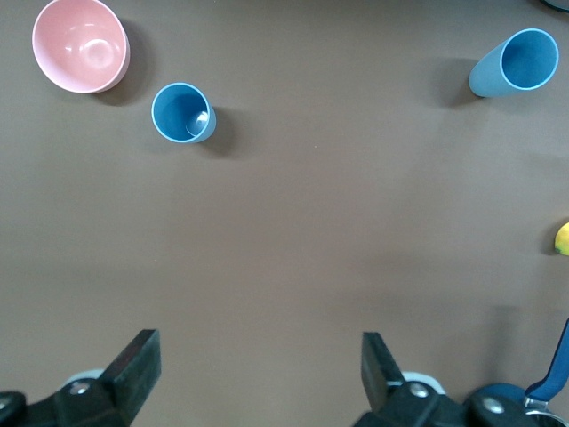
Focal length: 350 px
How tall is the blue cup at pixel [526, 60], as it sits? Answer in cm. It's 9.7 cm tall.
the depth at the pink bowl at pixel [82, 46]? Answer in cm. Close to 53.0 cm.
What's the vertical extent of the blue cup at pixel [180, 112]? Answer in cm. Its top is 10.4 cm up.
